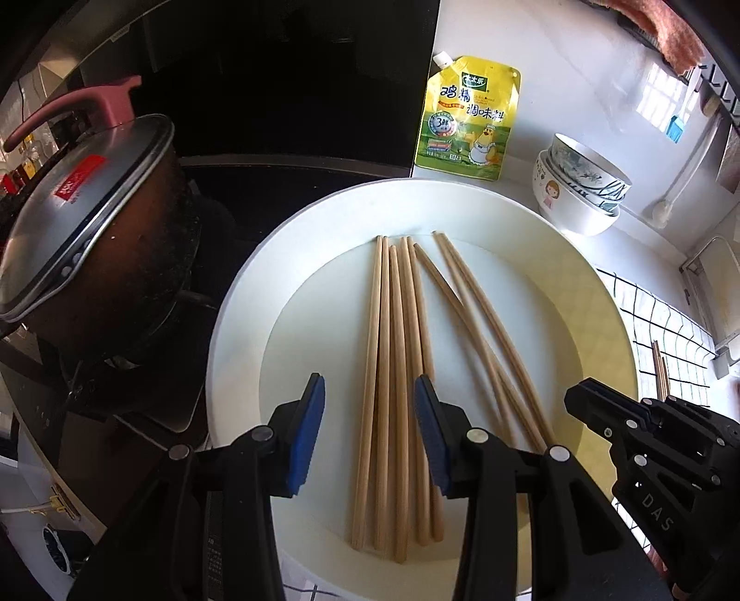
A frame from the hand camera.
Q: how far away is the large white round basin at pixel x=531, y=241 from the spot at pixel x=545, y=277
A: 3.7 cm
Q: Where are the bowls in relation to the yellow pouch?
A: The stacked bowls are to the right of the yellow pouch.
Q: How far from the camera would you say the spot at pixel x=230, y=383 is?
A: 14.0 cm
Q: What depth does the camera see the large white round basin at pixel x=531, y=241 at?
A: 21.7 cm
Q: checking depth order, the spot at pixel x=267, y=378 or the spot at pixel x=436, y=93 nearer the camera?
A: the spot at pixel x=267, y=378
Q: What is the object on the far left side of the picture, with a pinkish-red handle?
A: A lidded cooking pot
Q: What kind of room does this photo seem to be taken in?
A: It looks like a kitchen, with a pot on a stove and bowls on the counter.
